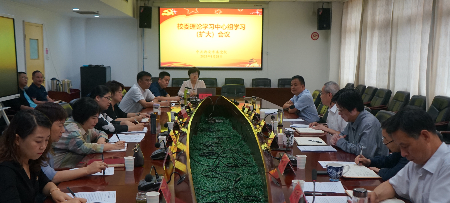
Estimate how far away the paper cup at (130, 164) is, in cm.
197.2
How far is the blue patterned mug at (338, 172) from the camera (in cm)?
178.8
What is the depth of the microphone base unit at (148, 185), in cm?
165.9
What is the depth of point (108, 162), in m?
2.08
